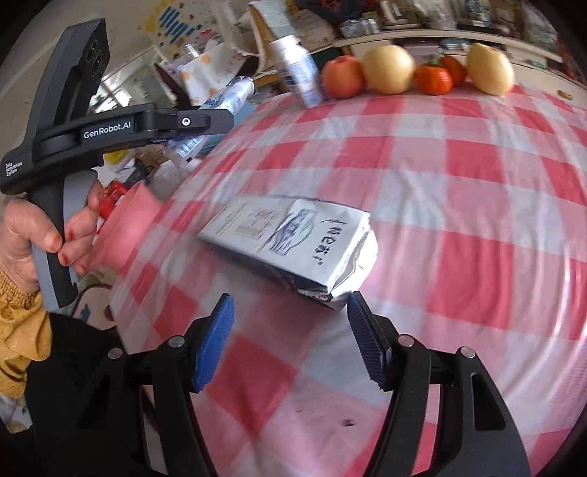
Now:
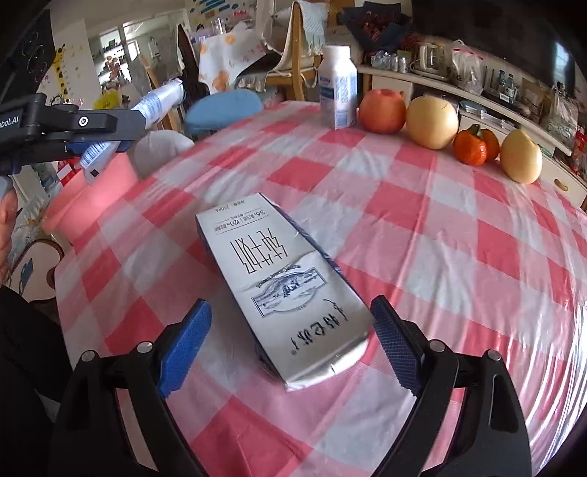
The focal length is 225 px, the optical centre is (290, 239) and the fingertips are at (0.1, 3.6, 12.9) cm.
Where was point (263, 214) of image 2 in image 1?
[247, 204]
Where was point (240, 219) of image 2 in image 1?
[232, 217]
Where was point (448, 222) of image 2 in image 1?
[412, 151]
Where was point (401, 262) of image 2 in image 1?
[365, 196]
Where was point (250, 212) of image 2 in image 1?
[237, 208]
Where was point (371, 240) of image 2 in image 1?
[338, 187]
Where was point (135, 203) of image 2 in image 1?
[162, 222]
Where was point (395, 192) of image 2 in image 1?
[360, 142]
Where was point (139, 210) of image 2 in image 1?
[166, 226]
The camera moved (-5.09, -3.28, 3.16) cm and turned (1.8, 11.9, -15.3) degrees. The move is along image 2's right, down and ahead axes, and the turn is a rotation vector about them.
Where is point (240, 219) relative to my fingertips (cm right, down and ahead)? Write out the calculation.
In image 1: (232, 217)
Lens distortion: small
With the camera's turn undone = (232, 217) rotated by (-1.8, -11.9, 15.3) degrees = (187, 201)
Shift in x = 187 - 240 = -53 px
Pixels from centre = 187 - 290 = -103 px
Depth = (focal length * move right - pixels from centre * move ahead) / shift = (225 * (-5.09) - (-103) * 3.16) / (-53) = (-1145.25 - (-325.48)) / (-53) = -819.77 / (-53) = 15.5 cm
Right of the camera = (x - centre x) * depth / focal length = (240 - 290) * 15.5 / 225 = -3.4 cm
Down from the camera = (y - centre y) * depth / focal length = (219 - 239) * 15.5 / 225 = -1.4 cm
Offset = (right, down, depth) - fingertips = (-3.4, -1.4, 15.5) - (0.1, 3.6, 12.9) = (-3.5, -5.0, 2.6) cm
Is that point where the fingertips would close? no
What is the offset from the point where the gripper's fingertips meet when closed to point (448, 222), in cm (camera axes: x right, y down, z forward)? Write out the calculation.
In image 1: (412, 151)
Lens distortion: too large to triangulate
Estimated depth ≈ 16.7 cm
Right of the camera ≈ 14.4 cm
Down from the camera ≈ -1.5 cm
Offset = (right, down, depth) - fingertips = (14.4, -1.5, 16.7) - (0.1, 3.6, 12.9) = (14.3, -5.1, 3.8) cm
Is that point where the fingertips would close? no
